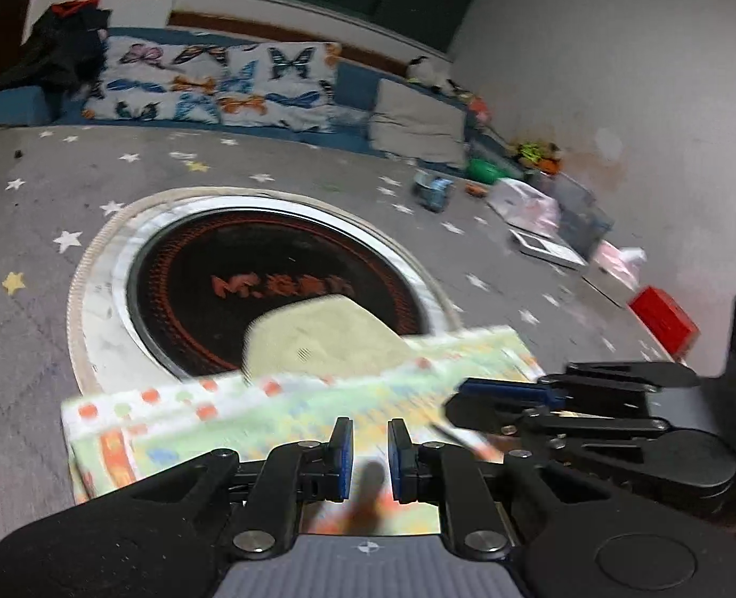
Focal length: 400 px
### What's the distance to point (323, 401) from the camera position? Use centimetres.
From where the picture was taken, point (323, 401) is about 20.0 centimetres away.

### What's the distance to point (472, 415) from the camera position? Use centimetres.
From where the picture was taken, point (472, 415) is about 19.6 centimetres away.

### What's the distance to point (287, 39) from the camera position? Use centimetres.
From where the picture was taken, point (287, 39) is about 196.0 centimetres away.

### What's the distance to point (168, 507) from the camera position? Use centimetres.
From where the picture was taken, point (168, 507) is about 5.9 centimetres away.

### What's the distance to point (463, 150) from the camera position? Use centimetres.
From where the picture was taken, point (463, 150) is about 222.1 centimetres away.

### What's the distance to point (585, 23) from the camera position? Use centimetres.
From where the picture was taken, point (585, 23) is about 172.5 centimetres away.

